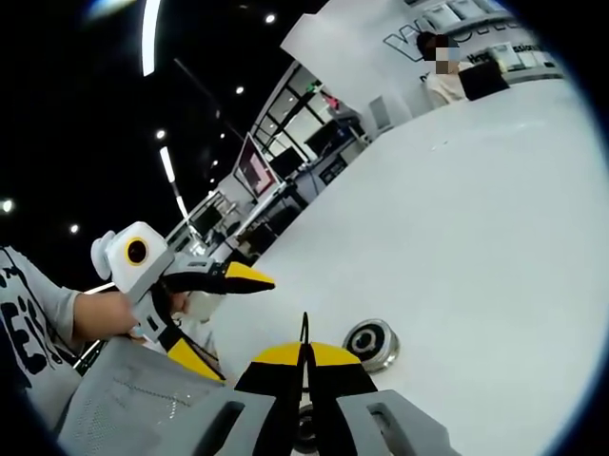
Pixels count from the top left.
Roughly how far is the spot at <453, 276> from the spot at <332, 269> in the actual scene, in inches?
6.7 in
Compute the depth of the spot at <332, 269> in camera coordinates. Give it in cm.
28.0 cm
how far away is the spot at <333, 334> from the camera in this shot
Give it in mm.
184 mm
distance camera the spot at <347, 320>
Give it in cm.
18.7 cm
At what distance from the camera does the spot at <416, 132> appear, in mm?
503 mm
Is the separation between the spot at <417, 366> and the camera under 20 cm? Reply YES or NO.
YES
